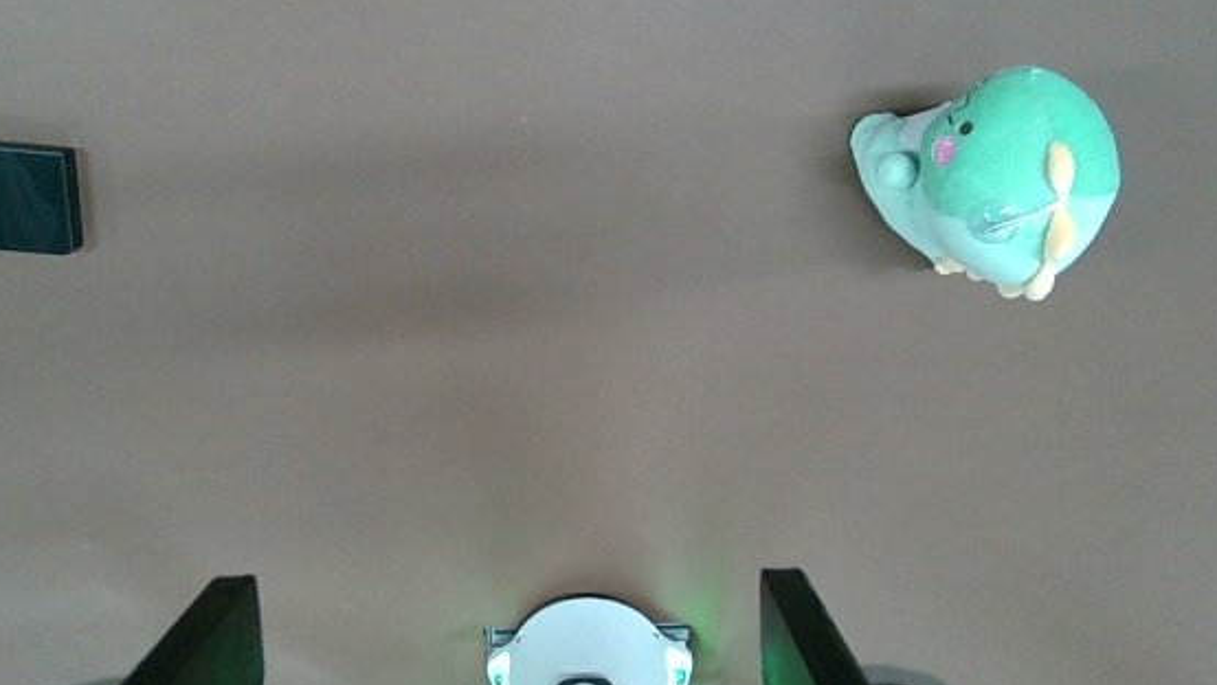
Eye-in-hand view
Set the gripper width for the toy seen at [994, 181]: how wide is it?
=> The toy seen at [994, 181]: about 5.9 in.
